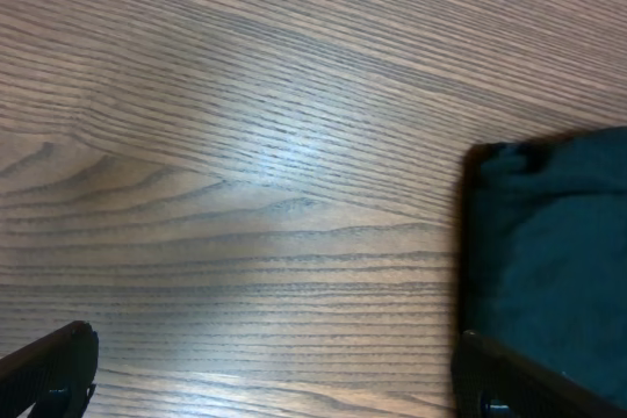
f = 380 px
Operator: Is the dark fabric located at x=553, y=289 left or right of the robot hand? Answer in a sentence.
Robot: The dark fabric located at x=553, y=289 lies to the gripper's right.
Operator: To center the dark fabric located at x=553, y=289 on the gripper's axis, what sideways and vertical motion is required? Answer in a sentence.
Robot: Aligning the claw with the dark fabric located at x=553, y=289 in the end effector's frame takes 18.7 cm right and 8.8 cm down.
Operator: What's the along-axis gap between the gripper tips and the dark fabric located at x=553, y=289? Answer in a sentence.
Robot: The gripper's remaining advance to be level with the dark fabric located at x=553, y=289 is 13.3 cm.
